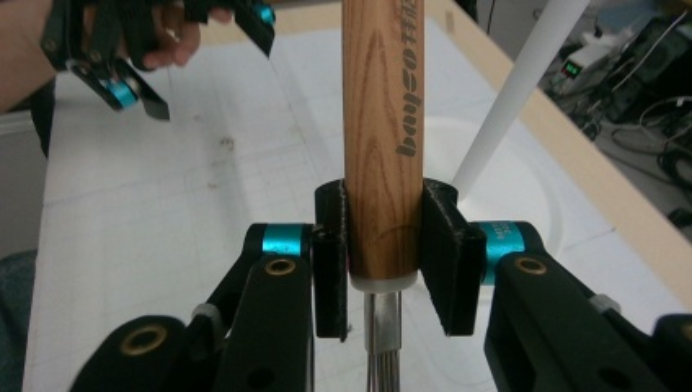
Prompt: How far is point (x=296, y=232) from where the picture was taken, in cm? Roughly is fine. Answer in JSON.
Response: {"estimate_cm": 8}

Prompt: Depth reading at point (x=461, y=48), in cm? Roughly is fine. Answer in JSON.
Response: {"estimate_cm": 52}

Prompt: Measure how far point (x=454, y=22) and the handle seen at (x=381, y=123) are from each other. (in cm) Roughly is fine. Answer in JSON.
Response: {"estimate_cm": 57}

